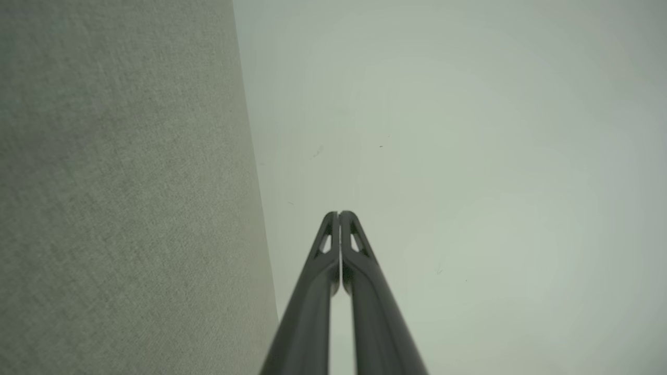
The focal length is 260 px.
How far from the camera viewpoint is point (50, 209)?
4.04 inches

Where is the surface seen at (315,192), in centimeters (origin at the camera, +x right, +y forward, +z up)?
(-4.3, 70.6, -3.0)

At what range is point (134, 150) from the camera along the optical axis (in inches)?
5.69

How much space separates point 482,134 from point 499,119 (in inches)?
1.84

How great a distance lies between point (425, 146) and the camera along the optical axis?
619 millimetres

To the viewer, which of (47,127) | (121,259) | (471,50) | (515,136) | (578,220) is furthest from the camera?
(578,220)

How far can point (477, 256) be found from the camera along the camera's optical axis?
2.522 feet

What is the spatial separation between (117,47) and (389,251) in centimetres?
77.7

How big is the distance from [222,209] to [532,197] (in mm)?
760

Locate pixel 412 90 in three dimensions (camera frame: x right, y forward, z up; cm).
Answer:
(18.1, 55.8, 20.3)

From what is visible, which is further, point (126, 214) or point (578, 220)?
point (578, 220)

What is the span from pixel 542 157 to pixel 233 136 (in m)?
0.705

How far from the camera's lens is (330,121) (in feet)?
1.981

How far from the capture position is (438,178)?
65.8cm

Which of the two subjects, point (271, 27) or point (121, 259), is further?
point (271, 27)

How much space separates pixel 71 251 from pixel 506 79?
0.694m

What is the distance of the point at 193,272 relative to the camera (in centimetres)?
20.6

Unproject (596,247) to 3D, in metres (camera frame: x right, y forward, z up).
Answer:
(0.799, 0.725, -0.197)

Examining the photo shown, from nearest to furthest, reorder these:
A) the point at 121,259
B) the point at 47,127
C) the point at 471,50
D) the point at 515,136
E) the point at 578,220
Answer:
the point at 47,127 → the point at 121,259 → the point at 471,50 → the point at 515,136 → the point at 578,220

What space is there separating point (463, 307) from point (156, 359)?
974mm

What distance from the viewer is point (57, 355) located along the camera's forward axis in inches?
4.16

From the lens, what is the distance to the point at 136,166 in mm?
146

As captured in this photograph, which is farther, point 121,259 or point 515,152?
point 515,152
